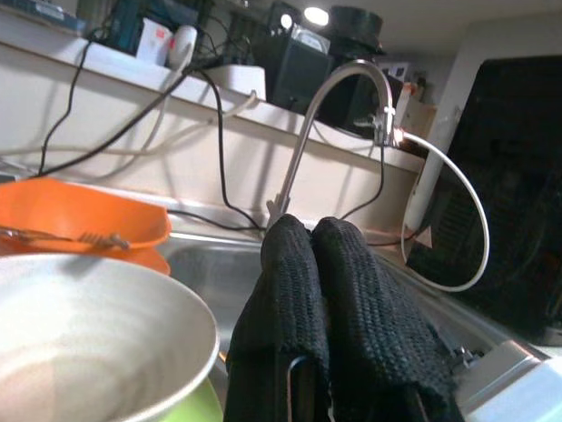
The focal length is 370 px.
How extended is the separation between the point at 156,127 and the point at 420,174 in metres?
0.56

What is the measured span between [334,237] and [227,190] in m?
0.62

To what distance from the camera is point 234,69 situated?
581 millimetres

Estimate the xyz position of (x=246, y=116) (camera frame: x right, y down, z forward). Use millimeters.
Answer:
(-60, -162, 635)

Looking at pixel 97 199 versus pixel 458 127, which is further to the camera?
pixel 458 127

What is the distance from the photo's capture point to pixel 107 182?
23.20 inches

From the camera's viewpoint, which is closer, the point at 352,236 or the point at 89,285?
the point at 352,236

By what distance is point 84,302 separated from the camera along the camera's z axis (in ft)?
0.87

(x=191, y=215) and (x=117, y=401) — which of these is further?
(x=191, y=215)

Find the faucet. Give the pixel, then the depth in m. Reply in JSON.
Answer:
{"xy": [308, 123], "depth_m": 0.650}

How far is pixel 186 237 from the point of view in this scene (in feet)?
1.92

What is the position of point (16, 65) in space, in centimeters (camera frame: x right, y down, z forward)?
(-34.8, -19.1, 48.4)

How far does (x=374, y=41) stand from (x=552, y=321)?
2.252 ft

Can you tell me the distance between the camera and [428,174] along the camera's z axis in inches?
30.96

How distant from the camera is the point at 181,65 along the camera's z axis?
55.9 centimetres

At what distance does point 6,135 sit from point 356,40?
708mm

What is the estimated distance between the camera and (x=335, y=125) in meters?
0.82

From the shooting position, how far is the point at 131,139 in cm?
57.3
